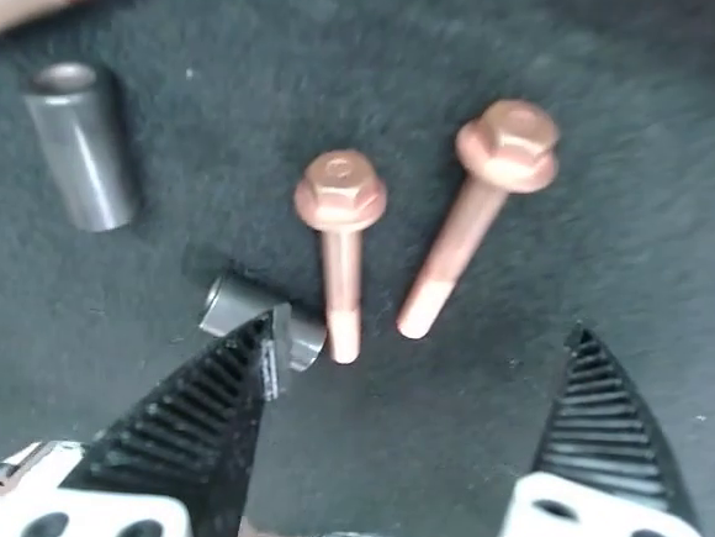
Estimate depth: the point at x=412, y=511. Estimated at 0.23 m.
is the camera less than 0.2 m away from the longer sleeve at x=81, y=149 Yes.
